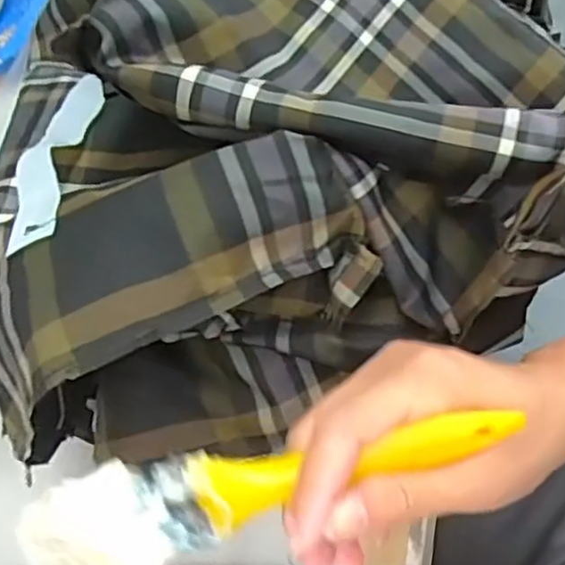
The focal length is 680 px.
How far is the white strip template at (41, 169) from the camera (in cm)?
34.6
